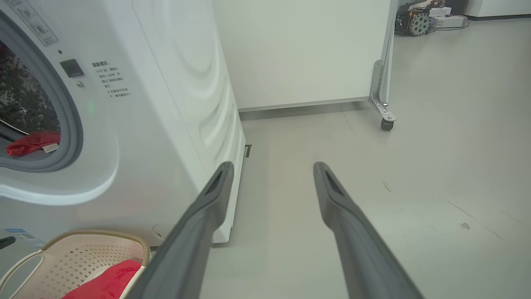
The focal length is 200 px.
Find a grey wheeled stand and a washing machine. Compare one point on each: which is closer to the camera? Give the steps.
Grey wheeled stand: at (375, 100), depth: about 84.8 cm
Washing machine: at (115, 79), depth: about 23.7 cm
Comparison: 23.7 < 84.8
Closer: washing machine
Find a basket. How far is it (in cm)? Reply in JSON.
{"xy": [84, 251], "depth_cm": 46.4}
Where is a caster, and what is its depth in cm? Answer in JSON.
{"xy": [386, 123], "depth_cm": 75.2}
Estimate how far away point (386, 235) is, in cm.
47.7
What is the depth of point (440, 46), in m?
1.478
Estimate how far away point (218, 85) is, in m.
0.541
